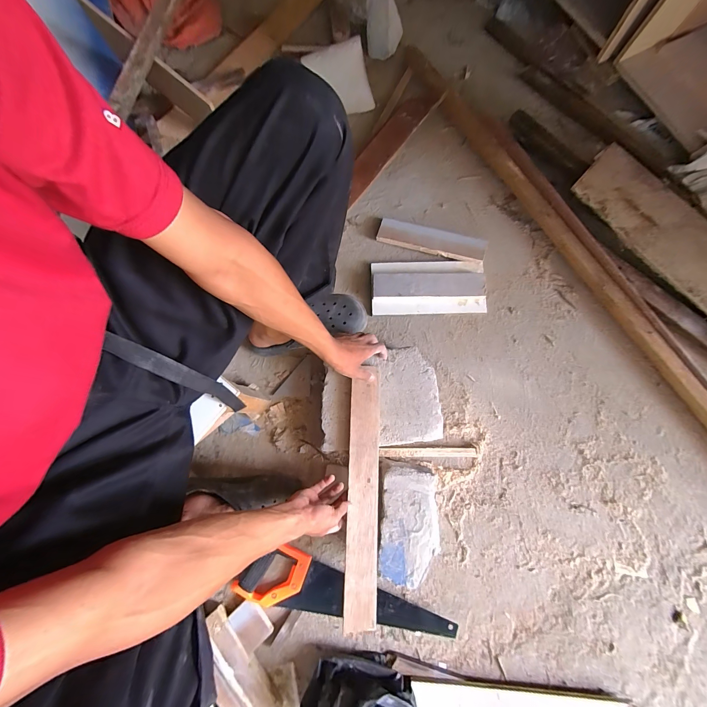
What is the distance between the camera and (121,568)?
0.828ft

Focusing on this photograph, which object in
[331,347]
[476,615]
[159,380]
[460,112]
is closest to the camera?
[159,380]

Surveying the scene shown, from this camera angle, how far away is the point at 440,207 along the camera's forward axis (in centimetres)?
79.1

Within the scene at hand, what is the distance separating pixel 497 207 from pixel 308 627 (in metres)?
1.061

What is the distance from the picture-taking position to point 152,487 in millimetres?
377

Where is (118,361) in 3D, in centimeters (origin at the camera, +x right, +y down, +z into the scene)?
(-26.3, 0.9, 33.7)

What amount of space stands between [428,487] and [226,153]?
605mm

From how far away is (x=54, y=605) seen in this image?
0.208 m

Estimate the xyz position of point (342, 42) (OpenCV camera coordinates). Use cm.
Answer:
(-3.1, -87.8, 85.0)

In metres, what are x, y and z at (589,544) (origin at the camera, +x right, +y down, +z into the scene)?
(0.482, 0.388, 0.614)

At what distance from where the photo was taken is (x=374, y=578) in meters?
0.557

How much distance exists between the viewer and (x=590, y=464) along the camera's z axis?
0.647 m

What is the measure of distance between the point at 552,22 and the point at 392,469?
4.305ft

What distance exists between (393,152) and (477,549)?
0.968m

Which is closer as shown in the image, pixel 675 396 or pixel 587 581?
pixel 587 581

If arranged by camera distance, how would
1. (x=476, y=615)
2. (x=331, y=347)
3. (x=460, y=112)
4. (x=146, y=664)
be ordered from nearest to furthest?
(x=146, y=664) < (x=331, y=347) < (x=476, y=615) < (x=460, y=112)

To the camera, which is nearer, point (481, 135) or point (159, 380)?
point (159, 380)

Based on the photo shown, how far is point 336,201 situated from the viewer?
388 millimetres

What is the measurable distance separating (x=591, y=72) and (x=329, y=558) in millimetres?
1441

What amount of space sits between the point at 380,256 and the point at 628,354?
62.3 cm

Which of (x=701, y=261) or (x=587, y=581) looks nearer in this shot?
(x=587, y=581)

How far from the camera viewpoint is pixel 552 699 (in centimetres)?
53.8

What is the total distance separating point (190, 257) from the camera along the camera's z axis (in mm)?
275
